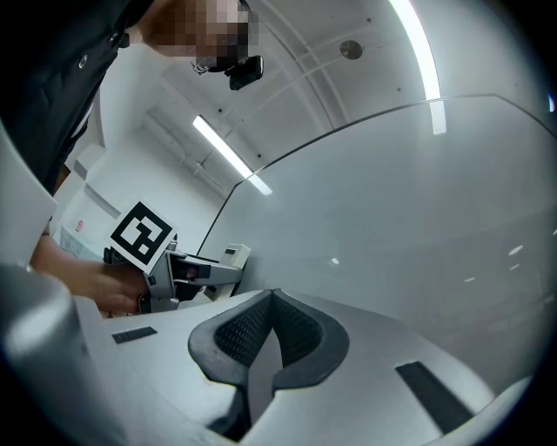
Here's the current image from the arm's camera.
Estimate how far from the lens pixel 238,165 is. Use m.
I'd say 1.970 m.

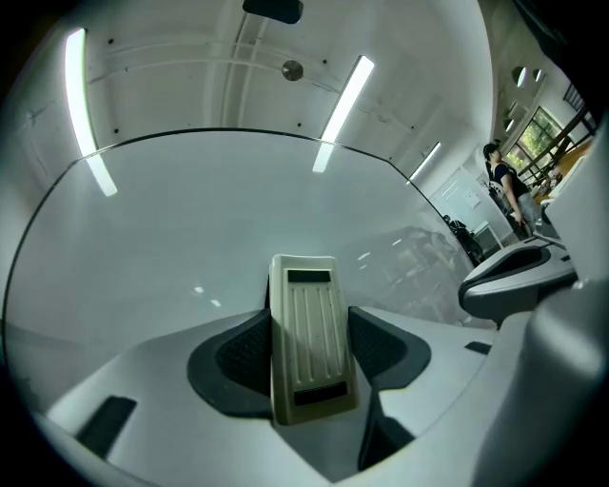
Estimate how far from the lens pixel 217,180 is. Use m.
I'd say 0.175 m.

